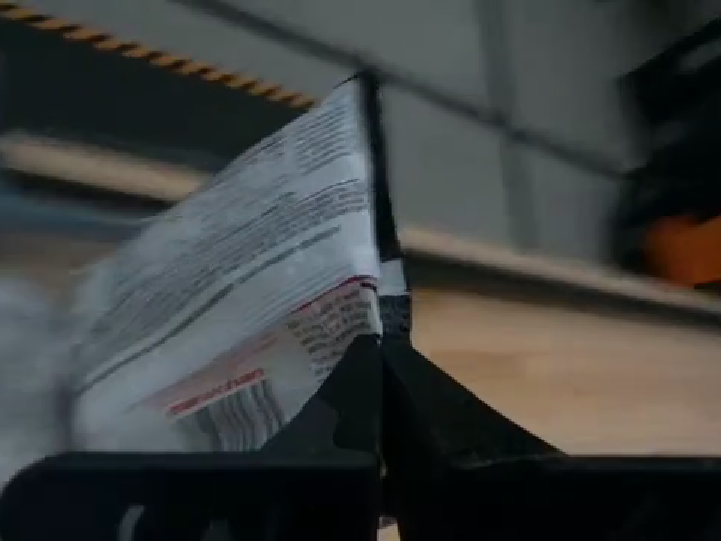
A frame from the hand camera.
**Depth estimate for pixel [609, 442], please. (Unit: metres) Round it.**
0.37 m.

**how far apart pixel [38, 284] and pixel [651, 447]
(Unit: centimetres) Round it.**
45 cm.

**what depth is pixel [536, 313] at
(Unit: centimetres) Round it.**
36 cm.

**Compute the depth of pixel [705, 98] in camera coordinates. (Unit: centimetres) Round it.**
215 cm.

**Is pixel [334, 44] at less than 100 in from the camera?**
Yes.

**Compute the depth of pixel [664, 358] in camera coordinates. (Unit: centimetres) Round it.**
45 cm.

